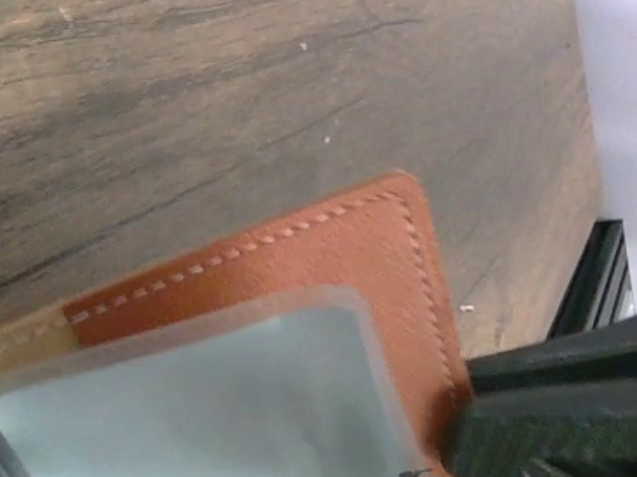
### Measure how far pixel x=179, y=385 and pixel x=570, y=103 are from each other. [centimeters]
44.9cm

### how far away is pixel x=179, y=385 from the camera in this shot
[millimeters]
114mm

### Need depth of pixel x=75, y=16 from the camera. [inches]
5.3in

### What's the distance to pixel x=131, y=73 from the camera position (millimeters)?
144mm

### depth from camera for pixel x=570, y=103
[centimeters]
49.3cm

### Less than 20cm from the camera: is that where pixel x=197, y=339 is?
Yes

